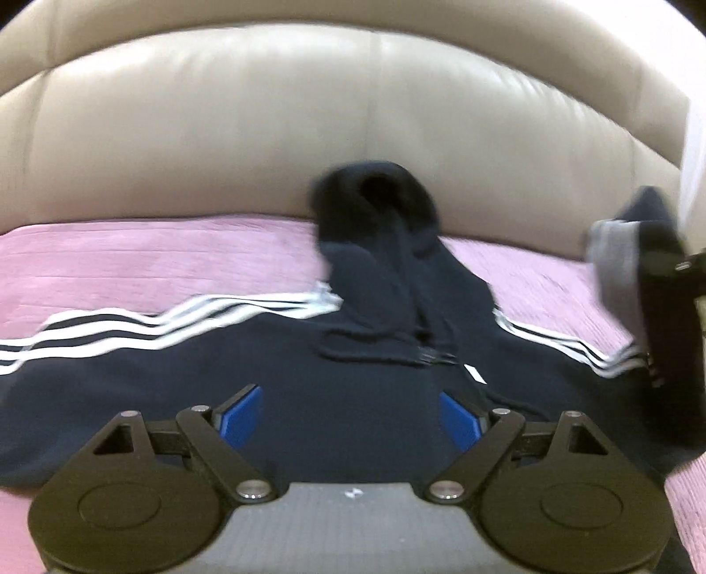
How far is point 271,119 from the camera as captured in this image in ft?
1.383

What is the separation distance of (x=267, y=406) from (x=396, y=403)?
0.107m

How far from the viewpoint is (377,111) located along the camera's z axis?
43.3cm

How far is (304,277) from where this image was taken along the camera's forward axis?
39.5cm

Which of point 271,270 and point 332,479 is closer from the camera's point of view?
point 332,479

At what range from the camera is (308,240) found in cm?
46.7

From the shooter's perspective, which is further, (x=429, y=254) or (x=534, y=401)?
(x=429, y=254)

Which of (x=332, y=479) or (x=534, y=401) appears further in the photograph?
(x=534, y=401)

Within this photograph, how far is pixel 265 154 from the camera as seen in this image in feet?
1.460

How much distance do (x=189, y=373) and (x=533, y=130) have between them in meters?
0.626

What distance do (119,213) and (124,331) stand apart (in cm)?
31.5

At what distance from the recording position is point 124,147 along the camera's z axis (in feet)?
1.307

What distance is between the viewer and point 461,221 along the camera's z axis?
0.527 m

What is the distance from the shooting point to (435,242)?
1.550 ft

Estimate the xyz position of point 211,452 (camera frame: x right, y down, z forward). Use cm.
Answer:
(-3.5, 3.6, 7.0)

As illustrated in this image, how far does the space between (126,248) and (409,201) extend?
41.3 centimetres

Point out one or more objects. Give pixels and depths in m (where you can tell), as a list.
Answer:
- cuff [636, 247]
- beige padded headboard [308, 132]: 0.437 m
- pink ribbed bed cover [132, 256]: 0.381 m
- navy hoodie [353, 389]: 0.276 m

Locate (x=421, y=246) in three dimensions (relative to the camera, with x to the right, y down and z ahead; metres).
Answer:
(0.094, -0.086, 0.460)
